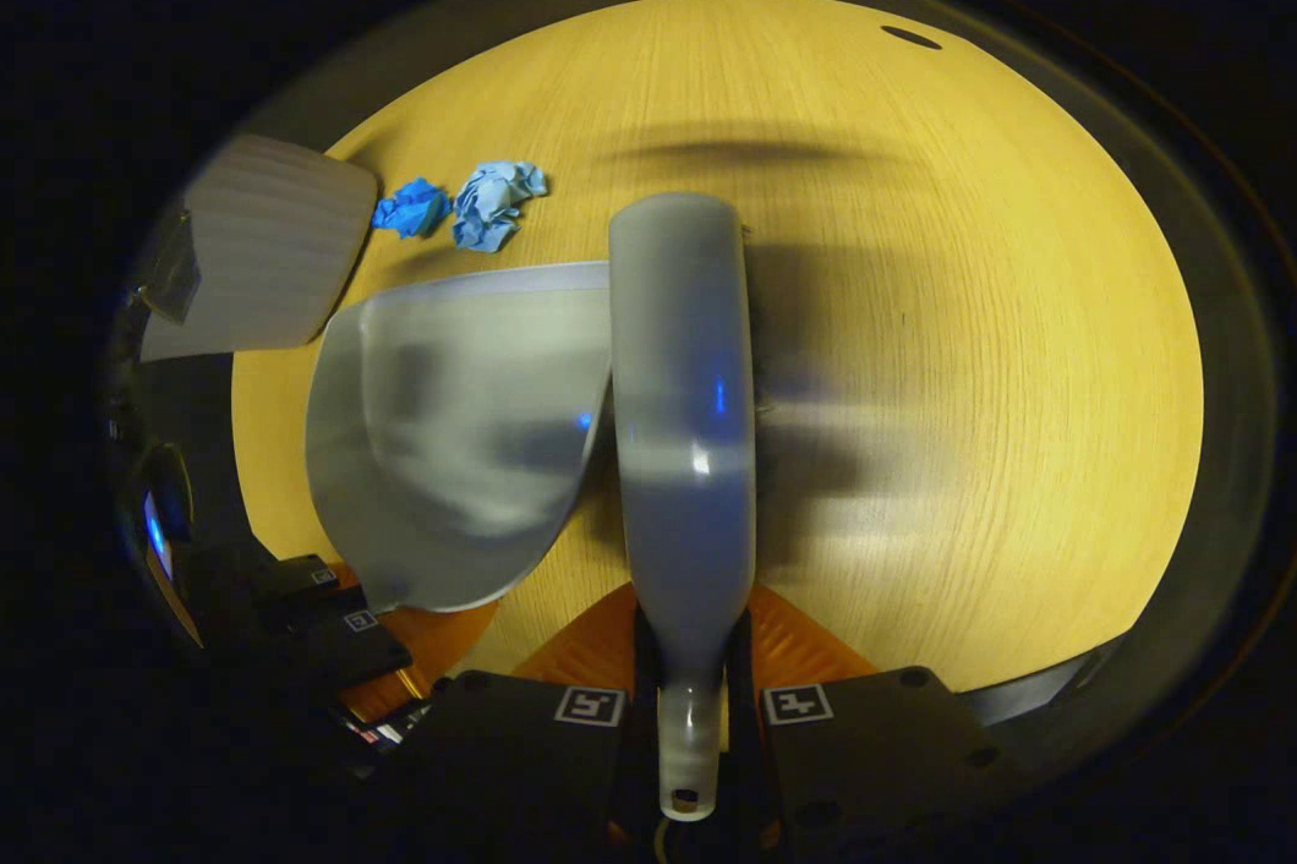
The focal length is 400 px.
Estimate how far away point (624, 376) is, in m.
0.094
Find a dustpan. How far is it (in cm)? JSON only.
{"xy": [448, 437], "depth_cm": 19.0}
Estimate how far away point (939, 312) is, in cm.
11.7
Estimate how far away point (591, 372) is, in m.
0.161
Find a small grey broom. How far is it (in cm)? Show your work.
Pixel: (680, 424)
Edges: (624, 510), (754, 503)
Span in the image = sqrt((754 - 624)^2 + (510 - 503)^2) = 130 px
True span: about 3.2 cm
Distance from the camera = focal length * true span / span in the image = 400 * 3.2 / 130 = 9.8 cm
